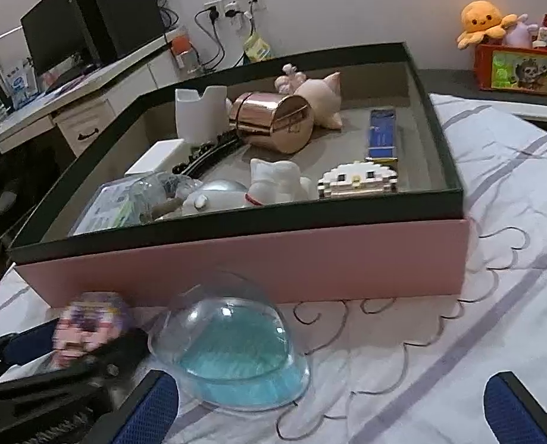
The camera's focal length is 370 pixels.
Operator: Which one is deeper in the image, pixel [111, 49] or pixel [425, 437]? Reply in plain English.
Robot: I think pixel [111, 49].
Operator: Point to a bed, then give the depth in centimetres.
Robot: [455, 369], 12.6 cm
Operator: Please tell me the depth of pixel [109, 303] as seen from the camera. Reply in plain English.
Robot: About 18.7 cm.
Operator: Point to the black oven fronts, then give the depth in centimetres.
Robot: This photo doesn't show any black oven fronts.
